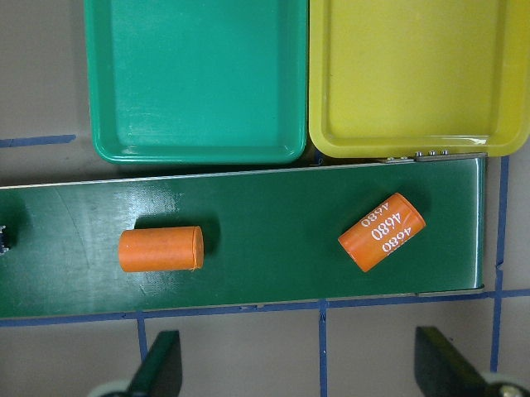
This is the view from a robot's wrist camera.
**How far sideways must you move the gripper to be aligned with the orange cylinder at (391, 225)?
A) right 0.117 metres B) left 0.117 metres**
A

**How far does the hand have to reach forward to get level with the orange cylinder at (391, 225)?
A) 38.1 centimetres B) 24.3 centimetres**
B

